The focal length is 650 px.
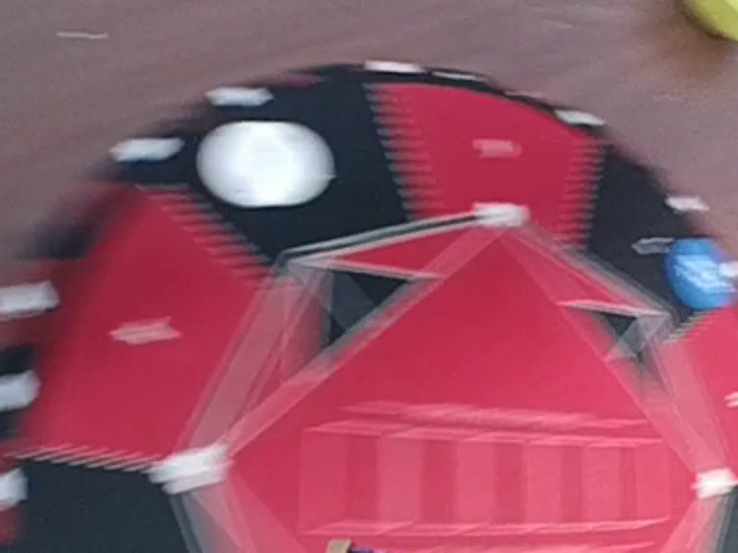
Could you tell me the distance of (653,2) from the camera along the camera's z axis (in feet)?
1.621

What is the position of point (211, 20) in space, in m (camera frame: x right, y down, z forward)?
(-0.089, -0.145, 0.345)

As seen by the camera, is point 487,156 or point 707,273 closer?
point 487,156

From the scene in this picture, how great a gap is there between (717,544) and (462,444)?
6.98 inches

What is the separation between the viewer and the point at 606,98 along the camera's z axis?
42.3cm

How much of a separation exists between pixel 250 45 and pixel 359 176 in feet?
0.324

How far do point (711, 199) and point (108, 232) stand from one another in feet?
1.281

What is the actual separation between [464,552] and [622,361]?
0.142 metres

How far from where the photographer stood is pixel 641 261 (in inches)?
14.77

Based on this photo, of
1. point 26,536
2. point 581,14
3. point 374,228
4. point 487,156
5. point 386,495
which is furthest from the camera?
point 581,14

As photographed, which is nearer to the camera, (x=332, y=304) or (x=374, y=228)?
(x=332, y=304)

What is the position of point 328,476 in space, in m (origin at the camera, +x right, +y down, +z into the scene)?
(-0.018, 0.086, 0.274)

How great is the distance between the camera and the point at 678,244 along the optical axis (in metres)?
0.390

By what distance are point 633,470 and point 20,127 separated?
14.29 inches

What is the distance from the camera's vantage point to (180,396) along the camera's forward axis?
0.267 m

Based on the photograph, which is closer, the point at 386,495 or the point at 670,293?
the point at 386,495

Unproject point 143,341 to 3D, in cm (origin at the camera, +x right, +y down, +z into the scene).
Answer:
(-9.8, 2.7, 27.1)

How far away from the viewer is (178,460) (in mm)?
257

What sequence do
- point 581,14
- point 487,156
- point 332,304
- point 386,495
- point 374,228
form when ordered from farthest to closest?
point 581,14
point 487,156
point 374,228
point 332,304
point 386,495

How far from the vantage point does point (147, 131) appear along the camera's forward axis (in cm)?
30.8

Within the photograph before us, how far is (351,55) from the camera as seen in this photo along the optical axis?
36.4cm

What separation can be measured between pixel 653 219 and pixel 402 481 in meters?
0.238

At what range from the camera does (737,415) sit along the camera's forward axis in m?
0.359
